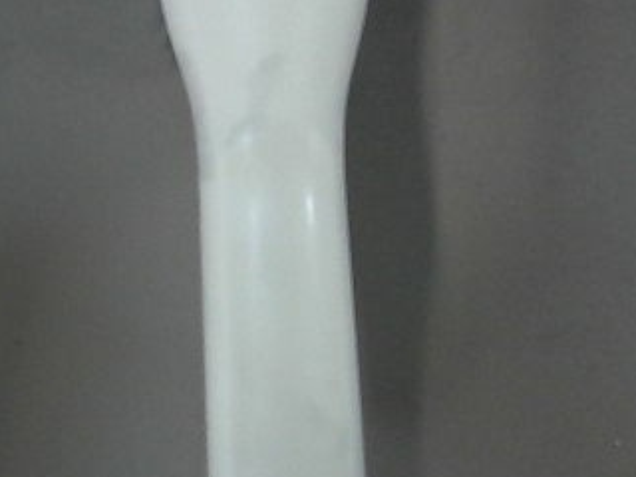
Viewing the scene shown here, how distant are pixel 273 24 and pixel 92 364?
10.7 centimetres

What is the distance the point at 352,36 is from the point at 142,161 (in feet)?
0.243

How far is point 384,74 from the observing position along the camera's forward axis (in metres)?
0.218

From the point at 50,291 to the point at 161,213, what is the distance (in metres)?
0.033

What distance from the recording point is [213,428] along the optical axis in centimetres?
14.6

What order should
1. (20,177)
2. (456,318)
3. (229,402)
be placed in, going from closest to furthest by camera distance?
1. (229,402)
2. (20,177)
3. (456,318)

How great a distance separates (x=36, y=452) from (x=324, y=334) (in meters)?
0.109

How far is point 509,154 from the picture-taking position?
0.225m

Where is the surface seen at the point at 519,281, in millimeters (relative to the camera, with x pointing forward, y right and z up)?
(230, 48, -10)

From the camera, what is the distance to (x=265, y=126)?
147 millimetres

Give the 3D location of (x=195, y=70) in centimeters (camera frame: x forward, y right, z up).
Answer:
(15.2, -2.0, 2.8)

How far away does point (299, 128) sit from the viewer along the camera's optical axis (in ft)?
0.486

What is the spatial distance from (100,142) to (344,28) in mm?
80

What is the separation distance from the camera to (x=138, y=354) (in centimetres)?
22.0

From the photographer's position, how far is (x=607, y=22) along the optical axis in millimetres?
224

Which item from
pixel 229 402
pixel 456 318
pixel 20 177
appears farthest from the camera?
pixel 456 318

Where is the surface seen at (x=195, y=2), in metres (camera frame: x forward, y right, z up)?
(0.150, -0.020, 0.039)

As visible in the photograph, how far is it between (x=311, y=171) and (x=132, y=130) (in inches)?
3.07

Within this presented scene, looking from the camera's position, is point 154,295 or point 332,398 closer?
point 332,398

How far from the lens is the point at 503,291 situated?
23.0 cm

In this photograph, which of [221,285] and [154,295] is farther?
[154,295]

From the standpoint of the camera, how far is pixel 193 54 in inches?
5.99

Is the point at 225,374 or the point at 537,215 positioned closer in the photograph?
the point at 225,374
